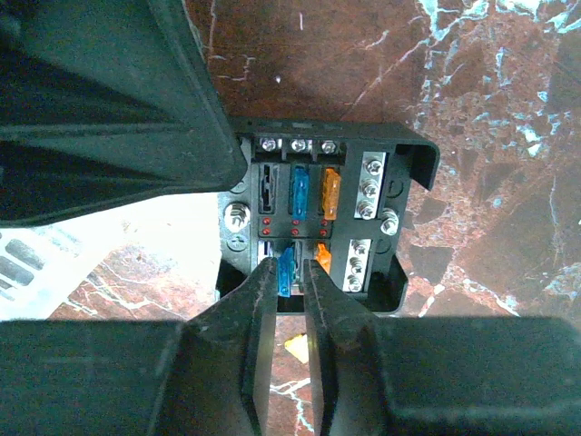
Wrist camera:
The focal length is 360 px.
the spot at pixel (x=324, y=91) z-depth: 0.15 meters.
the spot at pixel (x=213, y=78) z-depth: 0.15 meters.
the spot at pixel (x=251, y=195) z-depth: 0.15 meters.
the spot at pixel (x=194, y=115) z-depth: 0.09 meters.
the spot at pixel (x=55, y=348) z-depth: 0.03 meters.
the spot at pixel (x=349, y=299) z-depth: 0.10 meters.
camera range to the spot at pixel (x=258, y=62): 0.14 meters.
